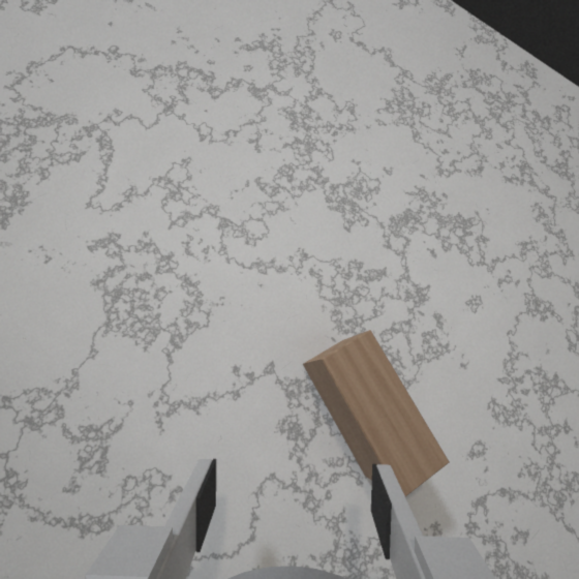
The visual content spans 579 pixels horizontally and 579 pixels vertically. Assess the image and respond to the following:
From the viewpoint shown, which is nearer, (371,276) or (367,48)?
(371,276)

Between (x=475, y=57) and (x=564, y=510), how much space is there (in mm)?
387

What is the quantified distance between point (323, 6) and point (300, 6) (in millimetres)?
22

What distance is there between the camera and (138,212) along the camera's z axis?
247mm

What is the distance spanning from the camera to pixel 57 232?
235mm

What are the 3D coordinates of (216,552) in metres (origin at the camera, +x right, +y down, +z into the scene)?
(-0.042, 0.151, 0.205)

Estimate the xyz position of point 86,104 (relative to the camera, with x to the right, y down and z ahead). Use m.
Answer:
(-0.149, -0.135, 0.261)

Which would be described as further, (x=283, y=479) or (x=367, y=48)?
(x=367, y=48)

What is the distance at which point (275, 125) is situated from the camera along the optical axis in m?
0.284

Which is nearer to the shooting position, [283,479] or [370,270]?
[283,479]

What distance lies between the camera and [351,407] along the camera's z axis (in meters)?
0.187

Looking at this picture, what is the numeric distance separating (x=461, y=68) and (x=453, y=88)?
0.089 ft

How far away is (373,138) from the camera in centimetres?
29.7

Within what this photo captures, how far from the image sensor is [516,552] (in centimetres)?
23.3

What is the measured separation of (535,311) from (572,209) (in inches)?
4.31

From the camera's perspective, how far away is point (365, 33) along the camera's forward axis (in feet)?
1.068

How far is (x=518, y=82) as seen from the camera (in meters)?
0.343

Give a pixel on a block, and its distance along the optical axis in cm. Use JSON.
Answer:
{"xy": [375, 410], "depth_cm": 18.9}
